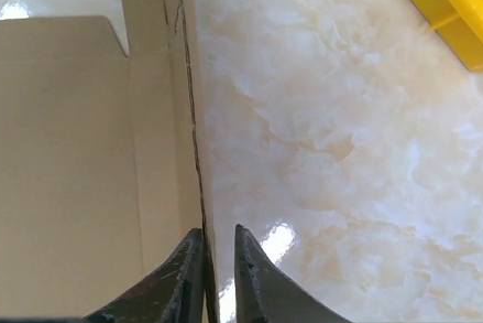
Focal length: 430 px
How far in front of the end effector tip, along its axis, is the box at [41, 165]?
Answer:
0.106 metres
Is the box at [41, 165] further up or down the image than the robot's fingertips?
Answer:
up
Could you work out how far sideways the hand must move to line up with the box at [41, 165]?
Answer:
0.119 metres to the left
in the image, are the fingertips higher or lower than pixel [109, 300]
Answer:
higher
